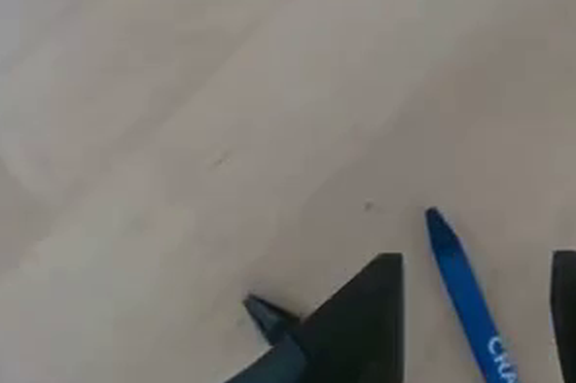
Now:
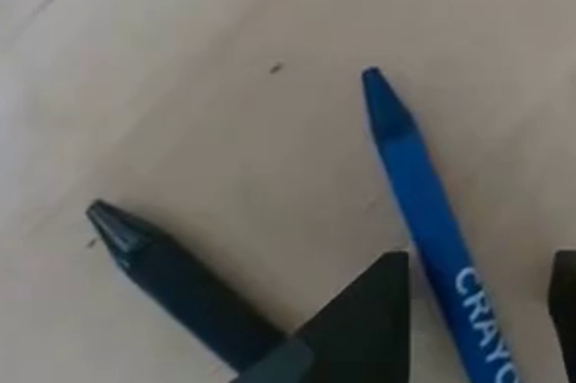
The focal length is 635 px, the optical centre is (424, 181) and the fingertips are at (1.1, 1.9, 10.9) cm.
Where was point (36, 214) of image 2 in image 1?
[204, 304]
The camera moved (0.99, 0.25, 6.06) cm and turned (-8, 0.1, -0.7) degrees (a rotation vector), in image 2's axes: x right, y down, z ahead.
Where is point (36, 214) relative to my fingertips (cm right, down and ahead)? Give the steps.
Same point in image 1: (204, 304)
Lens distortion: small
Without the rotation = (204, 304) rotated by (8, -0.1, 0.7) degrees = (206, 211)
Shift in x = 206 - 36 = 170 px
Pixels from centre = 206 - 424 = -218 px
Depth = (focal length * move right - pixels from centre * move ahead) / shift = (635 * 0.99 - (-218) * 6.06) / 170 = (628.65 - (-1321.08)) / 170 = 1949.73 / 170 = 11.5 cm
Right of the camera = (x - centre x) * depth / focal length = (36 - 424) * 11.5 / 635 = -7.0 cm
Down from the camera = (y - centre y) * depth / focal length = (214 - 181) * 11.5 / 635 = 0.6 cm
From the fingertips = (right, down, depth) - fingertips = (-7.0, 0.6, 11.5) - (1.1, 1.9, 10.9) = (-8.1, -1.3, 0.6) cm
Would closing now pinch that exact spot? no
